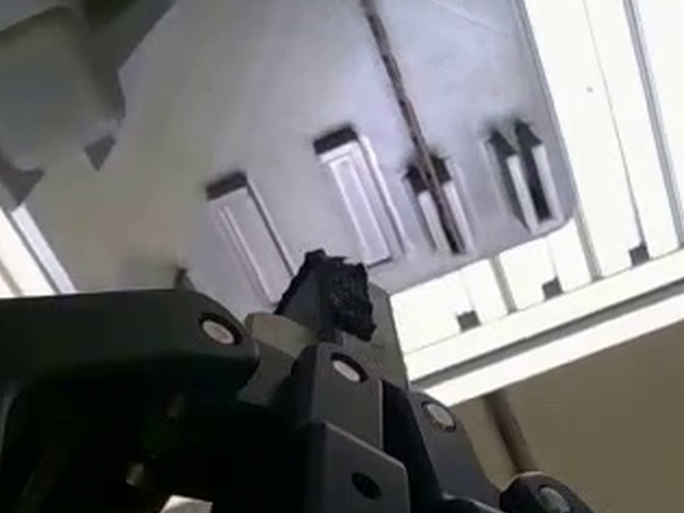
**Work out how far the surface at (355, 20) is from the surface at (613, 59).
[A] 17.5 cm
[B] 10.3 cm
[C] 29.6 cm**
B

**How far does the camera sit from the surface at (470, 285)?
[A] 139.5 cm
[B] 38.2 cm
[C] 58.9 cm
[D] 90.6 cm**
B

**From the camera's viewpoint, is the surface at (166, 127) closer in than the surface at (606, 307)?
[A] No
[B] Yes**
B

**Quick one: depth of the surface at (355, 20)?
[A] 7.4 cm
[B] 32.5 cm
[C] 3.5 cm
[D] 15.5 cm**
B

**How far does the surface at (279, 222) lie from the point of view of this shot?
[A] 57.8 cm
[B] 35.4 cm**
B

**how far the surface at (606, 307) from the surface at (155, 244)
[A] 20.4 cm
[B] 36.0 cm**
A

**Depth reading at the surface at (613, 59)?
[A] 51.8 cm
[B] 116.4 cm
[C] 34.6 cm
[D] 77.7 cm**
C

